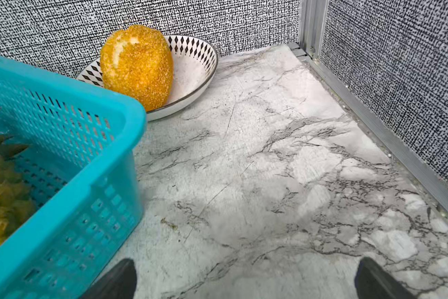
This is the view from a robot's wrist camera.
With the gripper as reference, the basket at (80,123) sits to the left.
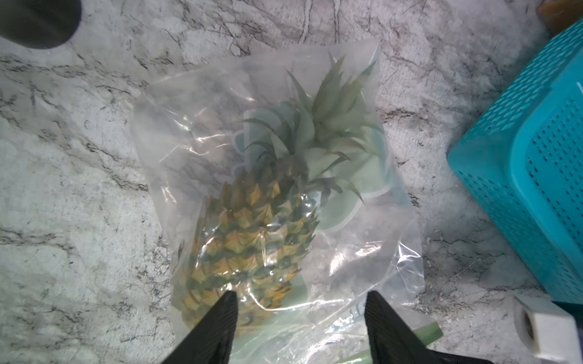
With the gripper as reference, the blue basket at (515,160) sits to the right.
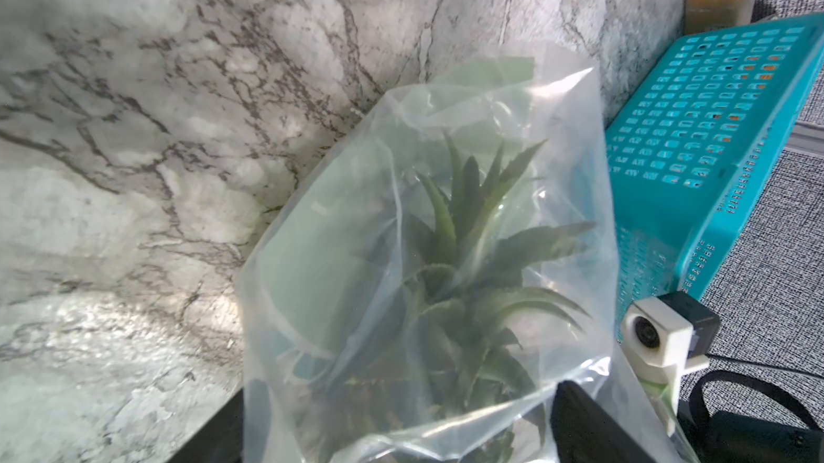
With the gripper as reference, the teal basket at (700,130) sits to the right.
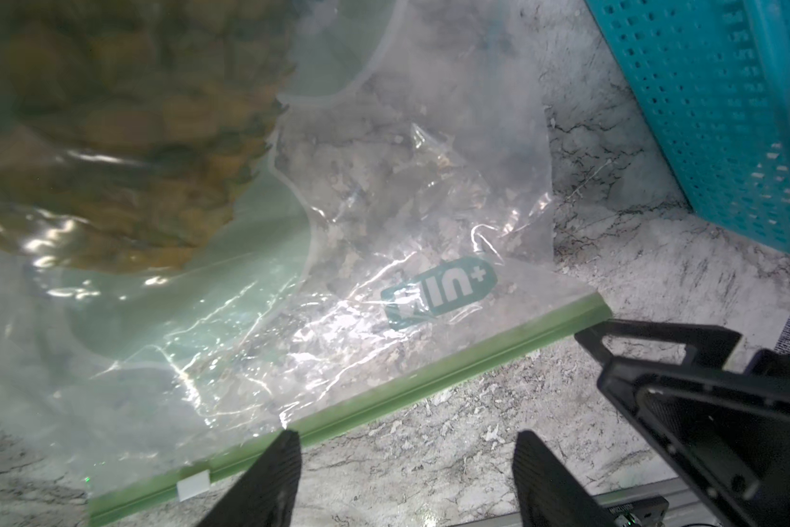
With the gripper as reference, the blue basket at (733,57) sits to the right.
